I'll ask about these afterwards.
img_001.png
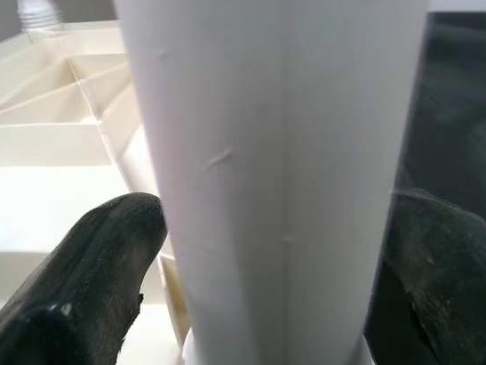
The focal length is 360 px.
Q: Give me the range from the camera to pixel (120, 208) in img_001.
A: Maybe 79 millimetres.
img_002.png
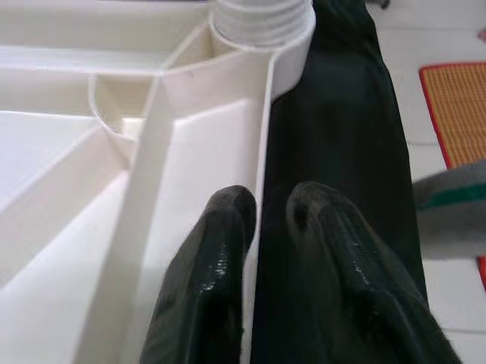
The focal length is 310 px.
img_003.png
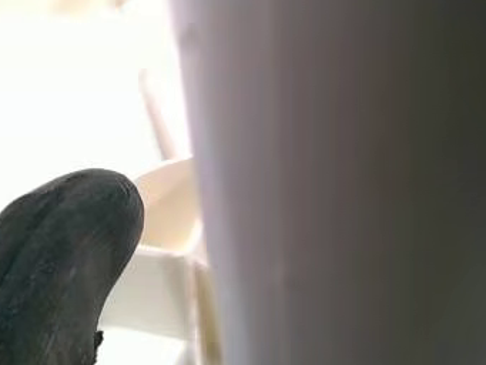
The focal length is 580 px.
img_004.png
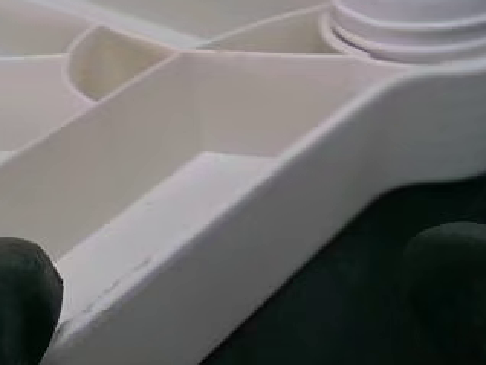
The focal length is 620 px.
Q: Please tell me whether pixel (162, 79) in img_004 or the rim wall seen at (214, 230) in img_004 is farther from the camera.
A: Farther: pixel (162, 79) in img_004
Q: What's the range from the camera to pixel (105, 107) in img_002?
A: That's 166 millimetres.
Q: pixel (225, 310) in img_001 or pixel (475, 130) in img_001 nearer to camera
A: pixel (225, 310) in img_001
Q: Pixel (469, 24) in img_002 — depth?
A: The camera is 914 millimetres from pixel (469, 24) in img_002.
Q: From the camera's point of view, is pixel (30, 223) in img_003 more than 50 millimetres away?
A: yes
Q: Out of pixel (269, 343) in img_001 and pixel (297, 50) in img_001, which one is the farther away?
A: Pixel (269, 343) in img_001, by depth.
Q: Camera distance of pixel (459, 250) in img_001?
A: Maybe 66 millimetres.
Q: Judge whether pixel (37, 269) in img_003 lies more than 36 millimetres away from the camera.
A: yes
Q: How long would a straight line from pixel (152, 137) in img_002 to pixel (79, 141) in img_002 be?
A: It comes to 35 millimetres.
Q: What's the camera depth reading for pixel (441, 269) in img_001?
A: Maybe 69 millimetres.
